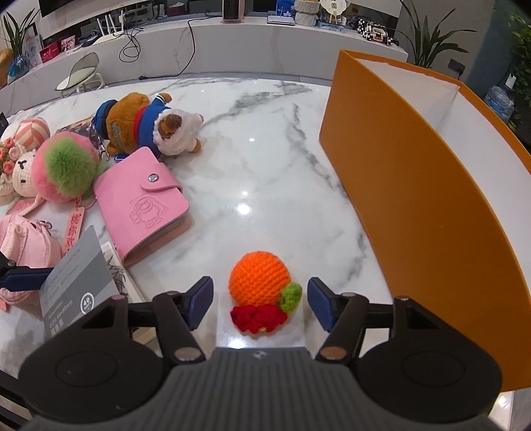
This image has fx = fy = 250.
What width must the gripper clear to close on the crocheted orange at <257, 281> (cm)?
3.9
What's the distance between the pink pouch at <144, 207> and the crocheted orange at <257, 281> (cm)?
11.6
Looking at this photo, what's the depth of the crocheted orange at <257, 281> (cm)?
14.7
